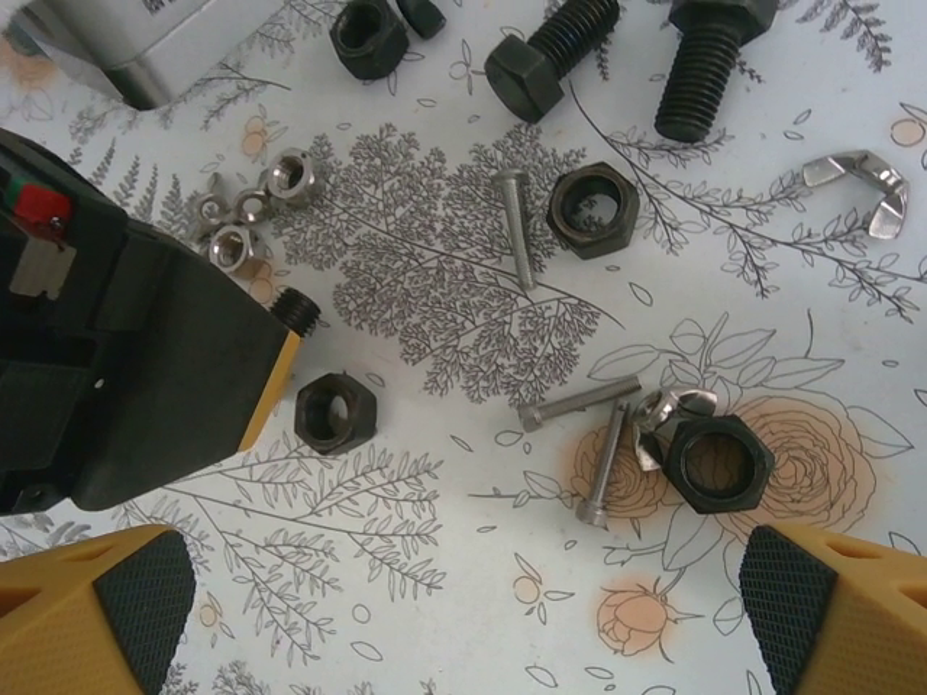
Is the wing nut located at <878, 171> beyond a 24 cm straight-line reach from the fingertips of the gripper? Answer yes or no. No
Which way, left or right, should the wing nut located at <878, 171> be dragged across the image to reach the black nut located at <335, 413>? Left
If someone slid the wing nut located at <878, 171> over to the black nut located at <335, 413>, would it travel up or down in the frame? Down
